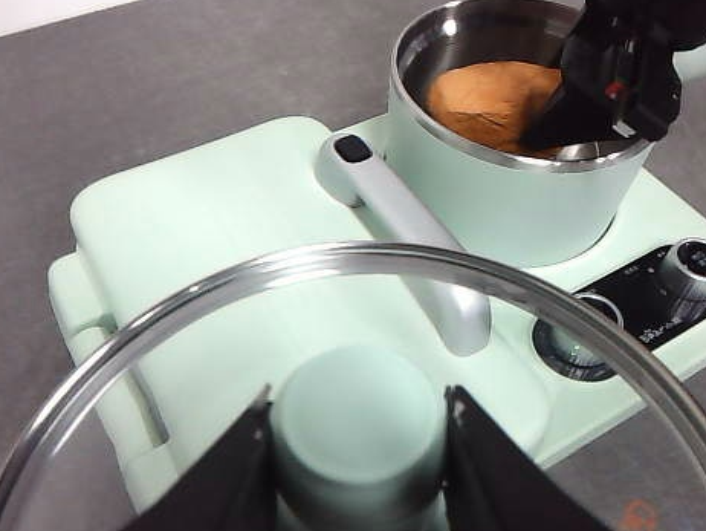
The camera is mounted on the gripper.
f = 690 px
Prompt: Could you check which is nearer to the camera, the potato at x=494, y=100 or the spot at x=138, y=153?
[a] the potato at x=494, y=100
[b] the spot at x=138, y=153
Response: a

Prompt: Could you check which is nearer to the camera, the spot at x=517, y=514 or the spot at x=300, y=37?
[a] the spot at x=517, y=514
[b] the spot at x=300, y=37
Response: a

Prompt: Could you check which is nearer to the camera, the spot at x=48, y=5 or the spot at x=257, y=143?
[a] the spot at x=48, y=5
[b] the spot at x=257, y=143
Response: b

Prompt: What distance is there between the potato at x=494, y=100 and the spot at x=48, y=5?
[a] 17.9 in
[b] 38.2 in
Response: a

